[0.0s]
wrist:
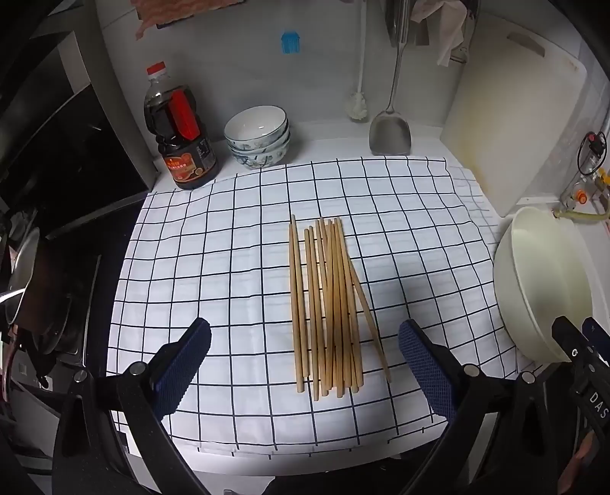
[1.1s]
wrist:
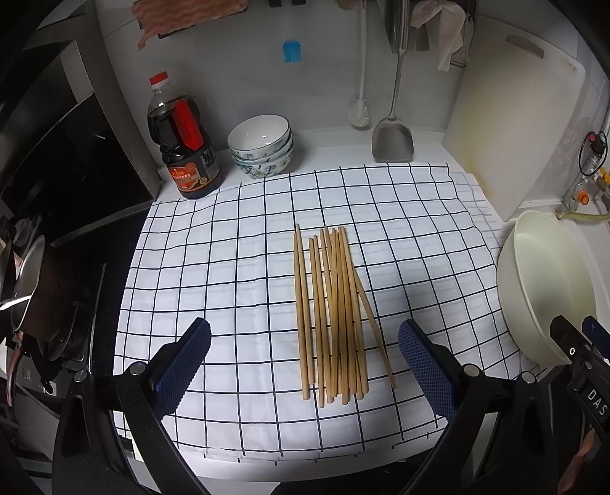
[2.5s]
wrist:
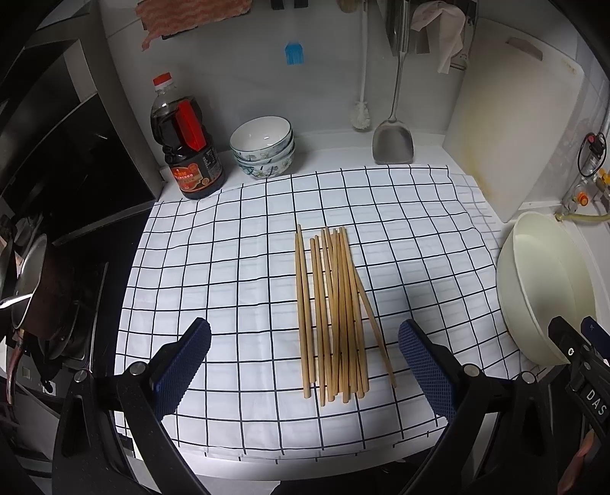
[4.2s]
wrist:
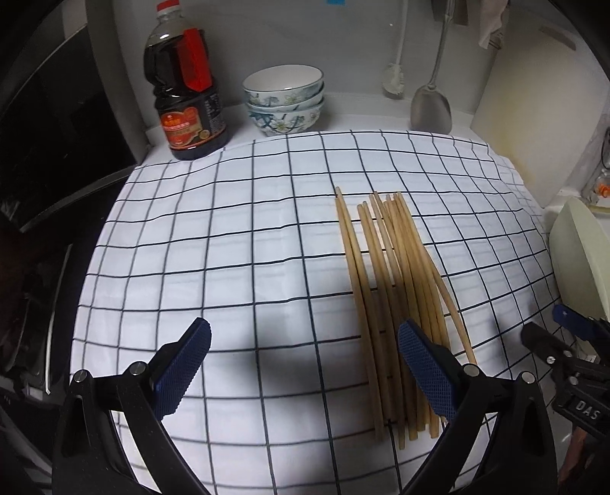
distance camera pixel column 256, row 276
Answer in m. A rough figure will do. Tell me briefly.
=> Roughly 0.20m.
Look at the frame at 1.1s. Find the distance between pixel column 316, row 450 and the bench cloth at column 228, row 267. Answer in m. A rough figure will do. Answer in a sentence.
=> I'd say 0.28m.
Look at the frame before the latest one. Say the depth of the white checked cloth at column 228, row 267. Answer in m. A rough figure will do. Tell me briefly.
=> 0.34m.
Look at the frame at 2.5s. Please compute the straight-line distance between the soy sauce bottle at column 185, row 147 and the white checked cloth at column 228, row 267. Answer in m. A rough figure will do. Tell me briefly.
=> Looks like 0.23m.
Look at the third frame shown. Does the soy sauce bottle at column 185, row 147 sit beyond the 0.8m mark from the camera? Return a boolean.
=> false
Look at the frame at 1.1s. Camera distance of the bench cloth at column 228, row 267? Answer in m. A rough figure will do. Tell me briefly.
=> Looks like 0.34m.
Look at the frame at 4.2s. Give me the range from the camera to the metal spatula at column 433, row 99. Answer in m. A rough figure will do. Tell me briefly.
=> 0.29m.
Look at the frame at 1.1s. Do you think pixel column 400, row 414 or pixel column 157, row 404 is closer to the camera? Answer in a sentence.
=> It's pixel column 157, row 404.
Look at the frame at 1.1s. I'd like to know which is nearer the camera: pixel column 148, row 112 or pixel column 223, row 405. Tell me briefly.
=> Should be pixel column 223, row 405.
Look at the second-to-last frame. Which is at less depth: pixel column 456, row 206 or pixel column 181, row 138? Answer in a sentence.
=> The closer one is pixel column 181, row 138.
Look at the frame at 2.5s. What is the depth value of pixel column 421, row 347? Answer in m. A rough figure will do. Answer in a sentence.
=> It's 0.09m away.
